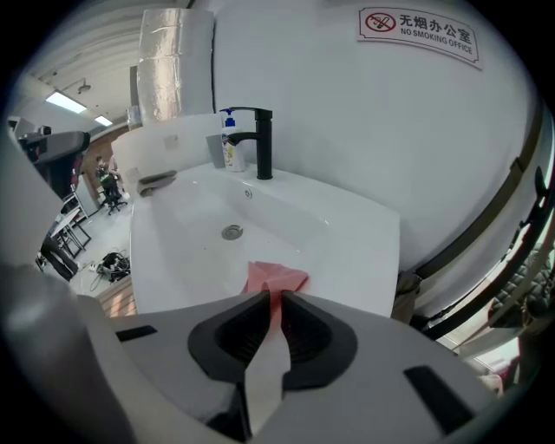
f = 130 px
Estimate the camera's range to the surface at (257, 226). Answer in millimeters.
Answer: 379
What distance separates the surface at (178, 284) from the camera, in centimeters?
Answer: 23.3
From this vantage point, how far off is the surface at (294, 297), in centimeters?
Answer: 9.3
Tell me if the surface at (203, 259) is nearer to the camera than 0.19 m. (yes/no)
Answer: No.
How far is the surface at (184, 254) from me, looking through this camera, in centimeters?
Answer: 29.2
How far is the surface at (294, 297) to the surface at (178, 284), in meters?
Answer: 0.285
